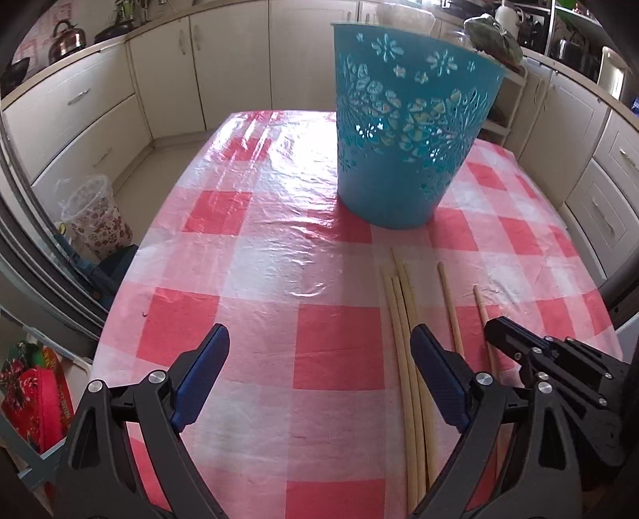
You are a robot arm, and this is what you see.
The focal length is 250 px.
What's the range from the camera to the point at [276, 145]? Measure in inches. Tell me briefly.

The camera sees the point at [276, 145] at a depth of 11in.

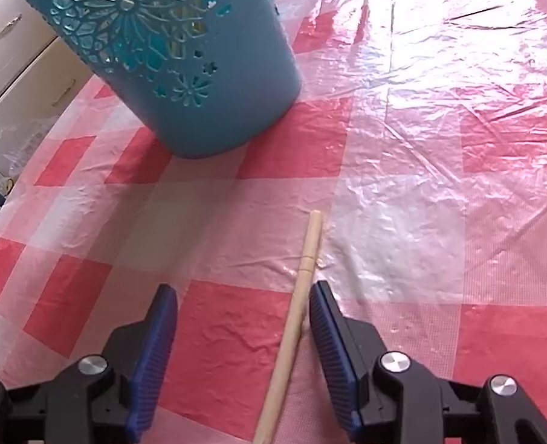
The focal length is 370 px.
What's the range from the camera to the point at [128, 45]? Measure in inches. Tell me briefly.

The camera sees the point at [128, 45] at a depth of 6in.

